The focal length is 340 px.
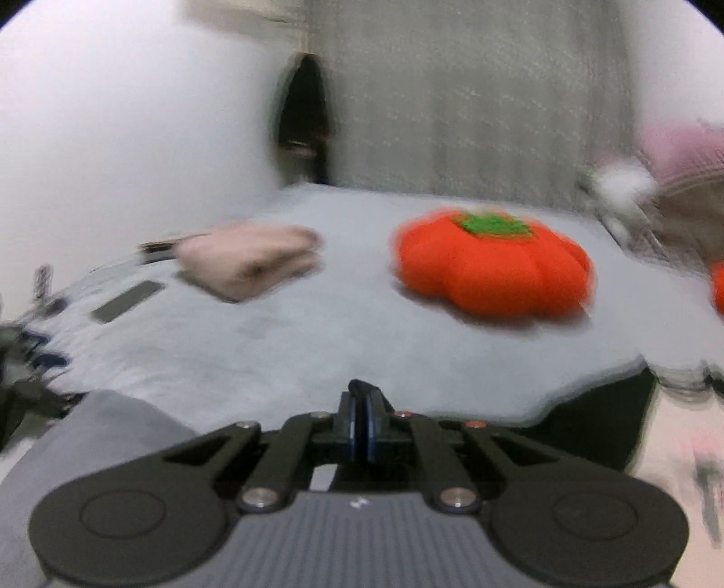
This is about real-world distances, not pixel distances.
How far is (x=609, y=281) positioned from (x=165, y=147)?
6.556 feet

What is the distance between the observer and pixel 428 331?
1.502ft

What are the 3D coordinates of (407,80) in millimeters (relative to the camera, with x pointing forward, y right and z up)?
(1964, 343, 1706)

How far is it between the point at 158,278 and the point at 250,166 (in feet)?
5.753

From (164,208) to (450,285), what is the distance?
5.562 feet

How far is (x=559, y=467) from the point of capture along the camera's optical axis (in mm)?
64

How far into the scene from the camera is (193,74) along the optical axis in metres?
1.406

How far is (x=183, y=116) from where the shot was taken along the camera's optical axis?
4.803 feet

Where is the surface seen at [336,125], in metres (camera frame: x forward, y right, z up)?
(2.291, -0.173, 1.478)

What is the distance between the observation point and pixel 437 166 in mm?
2224

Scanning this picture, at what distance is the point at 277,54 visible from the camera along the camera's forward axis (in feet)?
6.390

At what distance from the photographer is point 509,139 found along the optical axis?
1.948 metres

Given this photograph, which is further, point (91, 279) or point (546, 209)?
point (546, 209)

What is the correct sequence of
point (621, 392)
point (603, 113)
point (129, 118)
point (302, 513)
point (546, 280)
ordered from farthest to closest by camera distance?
point (603, 113) > point (129, 118) > point (546, 280) > point (621, 392) > point (302, 513)

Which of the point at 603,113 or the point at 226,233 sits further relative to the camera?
the point at 603,113

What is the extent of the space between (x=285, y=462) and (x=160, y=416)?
0.800 feet

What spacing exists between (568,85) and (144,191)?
8.965 ft

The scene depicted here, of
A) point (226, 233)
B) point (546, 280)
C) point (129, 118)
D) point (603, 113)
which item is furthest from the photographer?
point (603, 113)

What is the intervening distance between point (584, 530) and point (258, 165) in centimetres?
253.4

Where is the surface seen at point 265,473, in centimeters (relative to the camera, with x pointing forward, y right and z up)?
(6.8, -2.1, -3.5)

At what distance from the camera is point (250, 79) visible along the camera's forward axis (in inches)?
71.49

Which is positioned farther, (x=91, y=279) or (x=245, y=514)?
(x=91, y=279)

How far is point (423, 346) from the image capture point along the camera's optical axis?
42.5 cm
